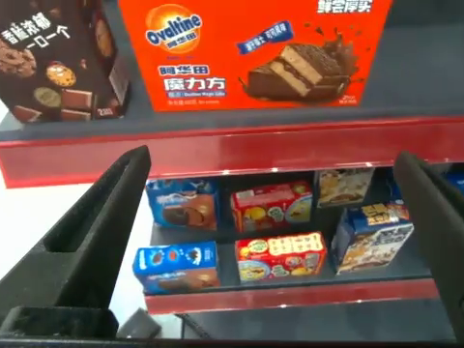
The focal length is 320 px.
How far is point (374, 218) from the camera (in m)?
0.457
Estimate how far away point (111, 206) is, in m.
0.094
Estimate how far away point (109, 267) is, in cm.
9.4
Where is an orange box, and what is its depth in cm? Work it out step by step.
Location: (256, 53)
Opposite edges: (136, 56), (373, 56)
Apparent span = 373 - 136 = 237 px
Physical span ≈ 15.6 cm
Distance = focal length × physical span / apparent span = 320 × 15.6 / 237 = 21.1 cm
